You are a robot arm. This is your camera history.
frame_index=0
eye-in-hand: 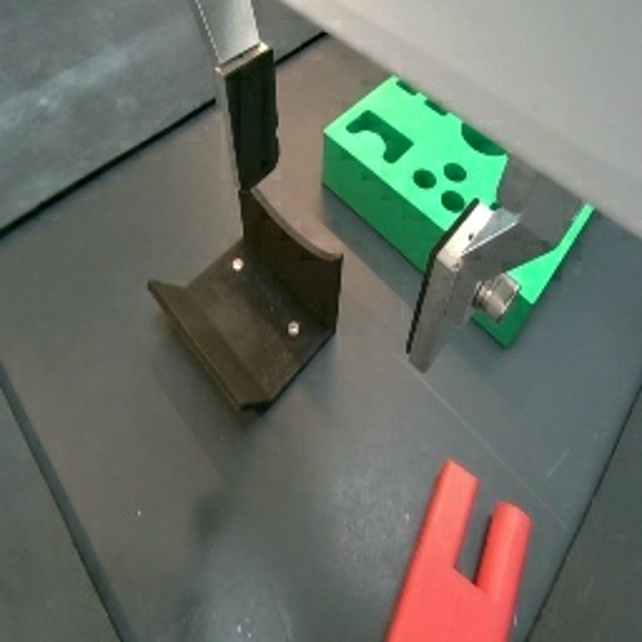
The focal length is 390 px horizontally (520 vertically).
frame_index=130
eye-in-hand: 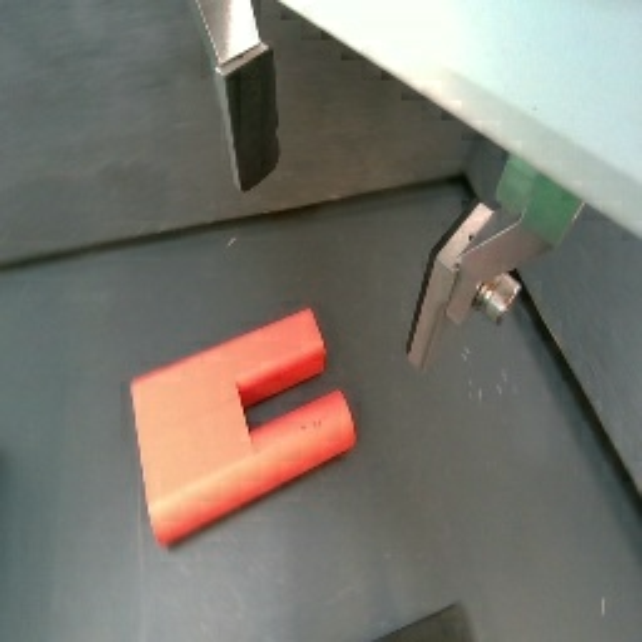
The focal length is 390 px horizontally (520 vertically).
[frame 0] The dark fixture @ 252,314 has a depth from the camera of 34 centimeters.
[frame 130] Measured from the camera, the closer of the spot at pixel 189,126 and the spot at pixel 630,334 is the spot at pixel 630,334.
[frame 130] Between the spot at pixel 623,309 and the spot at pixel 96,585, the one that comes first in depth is the spot at pixel 96,585.
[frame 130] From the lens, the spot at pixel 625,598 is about 19 centimeters away.
